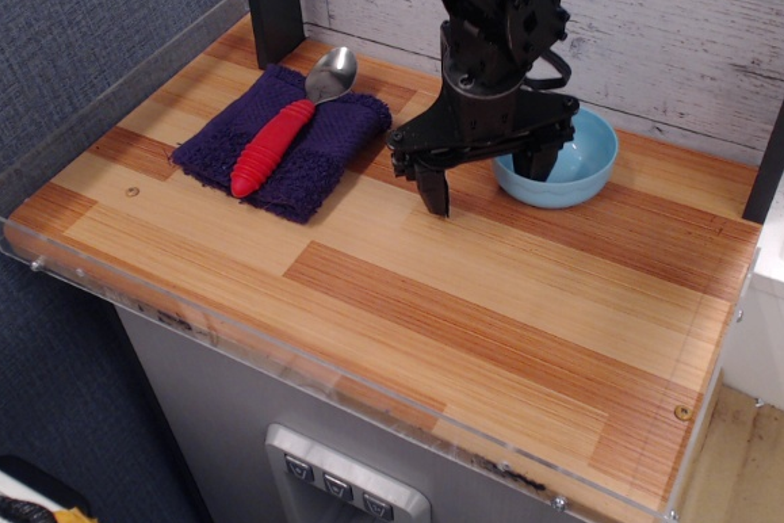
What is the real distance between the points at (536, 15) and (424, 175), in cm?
11.5
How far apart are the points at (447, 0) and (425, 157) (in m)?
0.095
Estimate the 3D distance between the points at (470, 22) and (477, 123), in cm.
6.6
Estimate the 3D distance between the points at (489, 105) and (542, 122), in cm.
4.1
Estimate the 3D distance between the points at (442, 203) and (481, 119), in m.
0.072
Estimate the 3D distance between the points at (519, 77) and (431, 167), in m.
0.074
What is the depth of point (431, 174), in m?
0.435
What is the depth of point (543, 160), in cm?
45.0
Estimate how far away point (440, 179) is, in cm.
44.2
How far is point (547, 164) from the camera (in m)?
0.454
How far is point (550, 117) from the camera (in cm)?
42.9
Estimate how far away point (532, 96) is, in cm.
43.6
